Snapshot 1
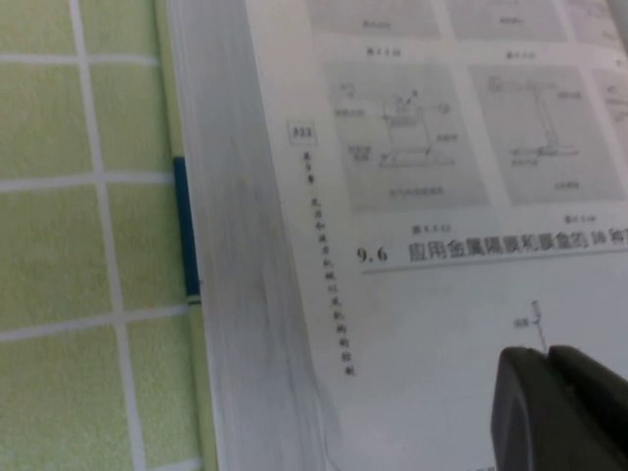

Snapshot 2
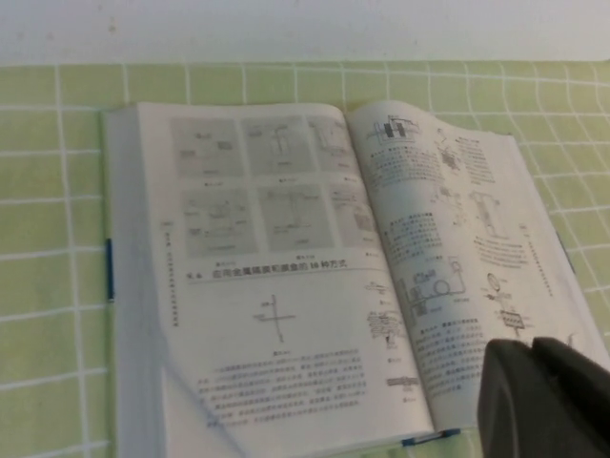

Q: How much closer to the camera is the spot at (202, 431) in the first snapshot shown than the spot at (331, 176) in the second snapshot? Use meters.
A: 0.29 m
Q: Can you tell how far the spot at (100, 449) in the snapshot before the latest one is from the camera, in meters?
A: 0.16 m
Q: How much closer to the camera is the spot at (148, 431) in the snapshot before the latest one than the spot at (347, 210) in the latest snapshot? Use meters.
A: 0.28 m
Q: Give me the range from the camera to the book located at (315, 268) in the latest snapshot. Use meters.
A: 0.41 m
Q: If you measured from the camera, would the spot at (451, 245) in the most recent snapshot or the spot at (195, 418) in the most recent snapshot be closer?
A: the spot at (195, 418) in the most recent snapshot
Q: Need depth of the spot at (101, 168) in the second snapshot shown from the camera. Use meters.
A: 0.43 m
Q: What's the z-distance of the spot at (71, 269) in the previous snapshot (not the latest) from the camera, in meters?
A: 0.18 m
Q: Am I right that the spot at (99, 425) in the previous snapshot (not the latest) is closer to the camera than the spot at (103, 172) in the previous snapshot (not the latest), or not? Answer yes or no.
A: yes
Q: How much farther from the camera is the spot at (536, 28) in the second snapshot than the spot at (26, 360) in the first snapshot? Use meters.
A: 0.46 m
